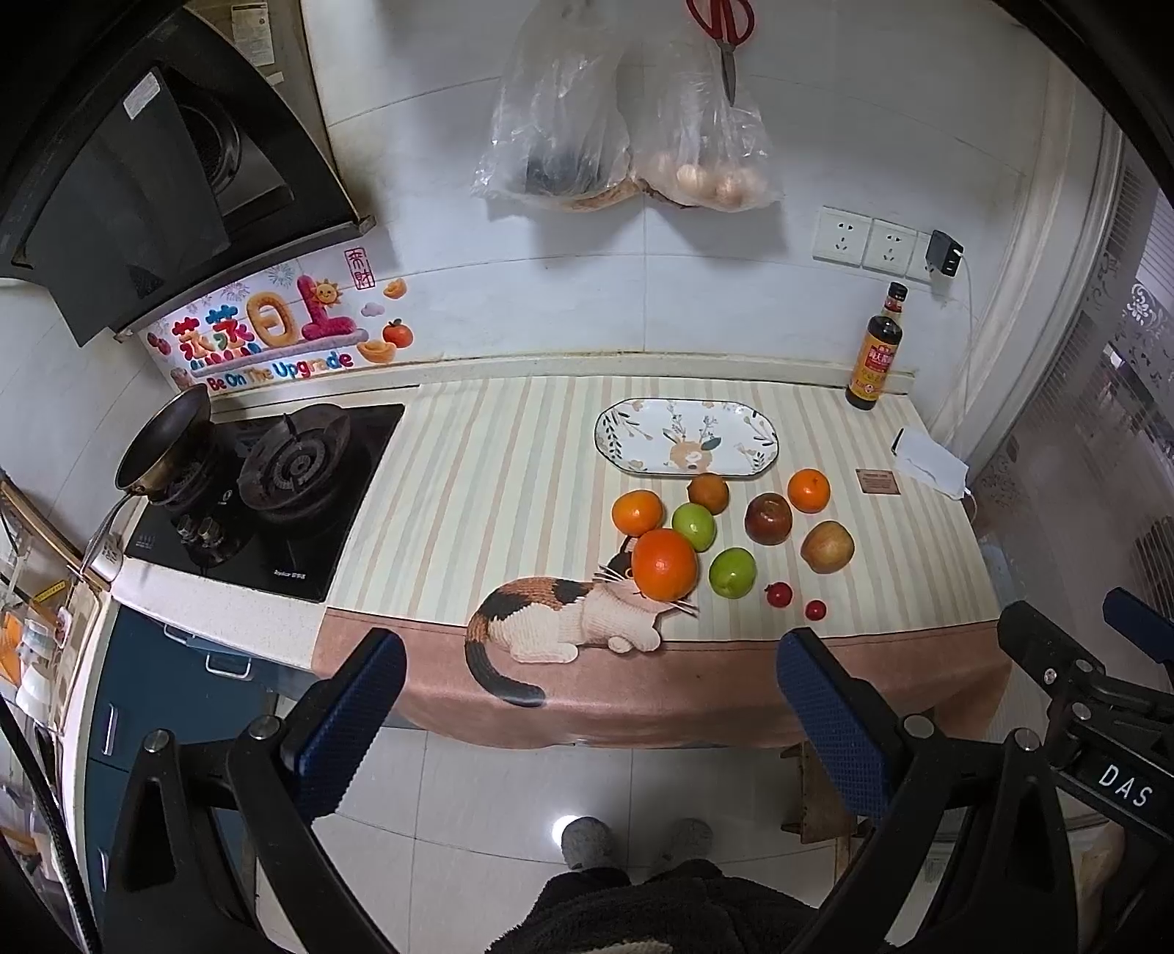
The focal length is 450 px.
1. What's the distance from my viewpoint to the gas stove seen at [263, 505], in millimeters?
about 621 millimeters
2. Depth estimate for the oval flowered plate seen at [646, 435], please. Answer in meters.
about 0.687 meters
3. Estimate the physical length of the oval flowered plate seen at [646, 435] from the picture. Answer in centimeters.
about 28.2 centimeters
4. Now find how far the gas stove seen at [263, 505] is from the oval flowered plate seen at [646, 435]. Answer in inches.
about 25.8 inches
